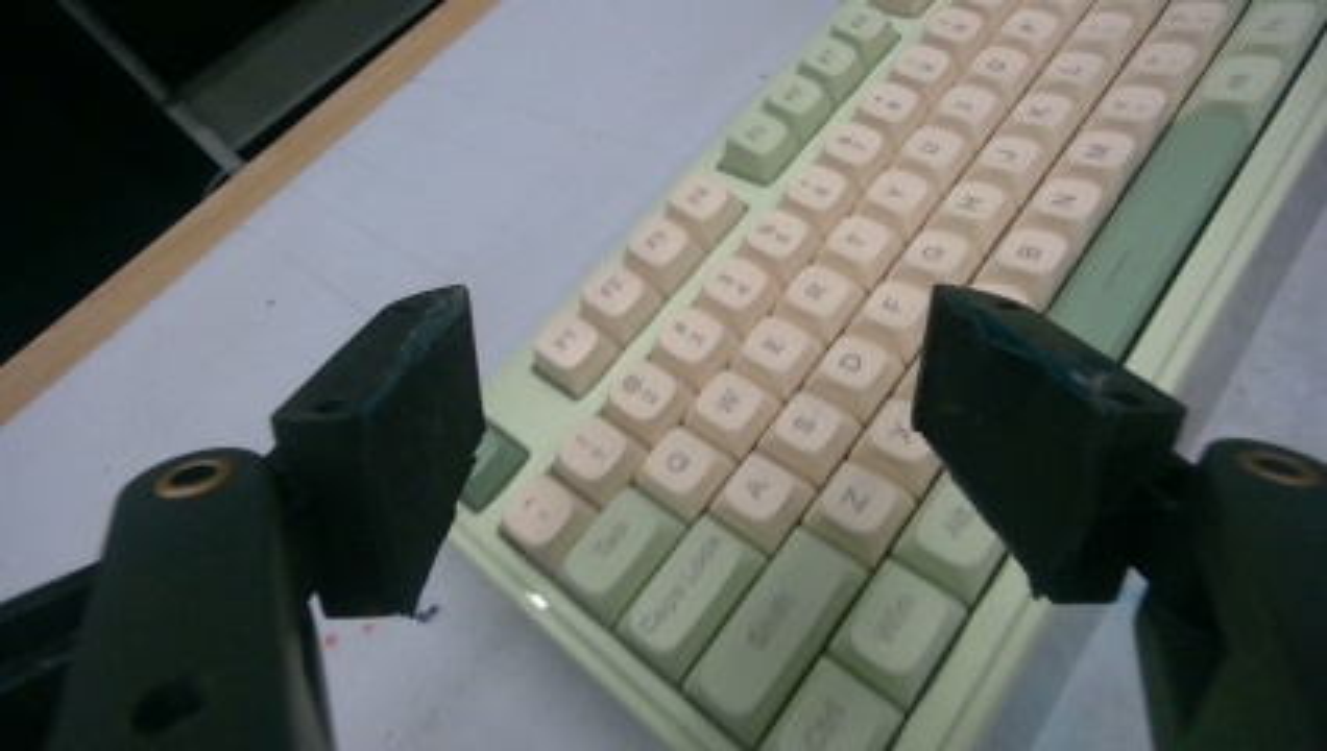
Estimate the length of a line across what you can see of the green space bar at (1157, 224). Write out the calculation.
Real size ≈ 1.9 cm
Edge pixels: (1121, 200), (1191, 246)
Size in the image = √((1191 - 1121)² + (246 - 200)²) = 84 px
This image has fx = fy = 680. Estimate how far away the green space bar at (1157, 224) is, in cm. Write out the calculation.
Distance = focal length · real size / size in the image = 680 · 1.9 / 84 = 15.4 cm
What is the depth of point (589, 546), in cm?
15.0
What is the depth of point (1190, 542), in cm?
6.8
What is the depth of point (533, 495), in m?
0.158
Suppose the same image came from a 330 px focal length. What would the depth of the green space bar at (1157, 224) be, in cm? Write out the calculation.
Distance = focal length · real size / size in the image = 330 · 1.9 / 84 = 7.5 cm
